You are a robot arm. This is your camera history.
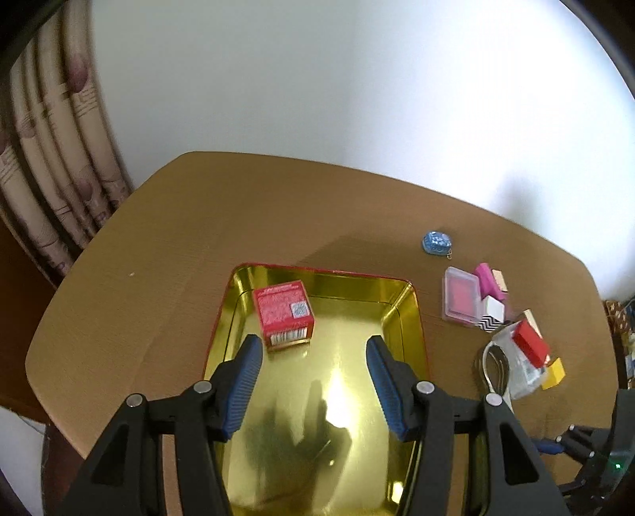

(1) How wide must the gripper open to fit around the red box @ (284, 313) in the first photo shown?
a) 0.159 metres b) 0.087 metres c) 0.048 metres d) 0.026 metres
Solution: c)
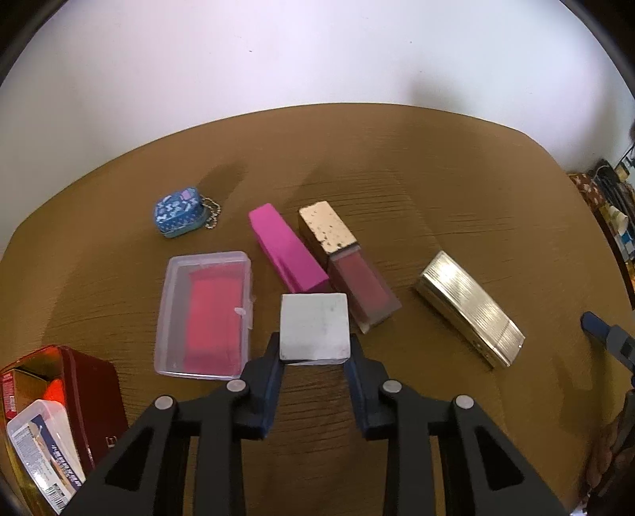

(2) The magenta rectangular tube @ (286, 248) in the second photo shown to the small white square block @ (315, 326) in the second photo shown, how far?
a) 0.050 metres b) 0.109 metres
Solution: a)
